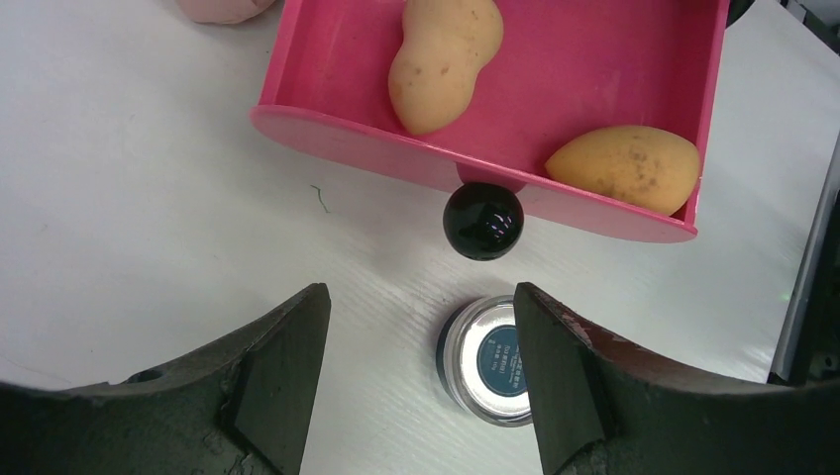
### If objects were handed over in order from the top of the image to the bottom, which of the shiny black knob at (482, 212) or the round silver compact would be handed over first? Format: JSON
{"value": "the shiny black knob"}

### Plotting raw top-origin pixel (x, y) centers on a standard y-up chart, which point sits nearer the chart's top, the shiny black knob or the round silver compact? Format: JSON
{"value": "the round silver compact"}

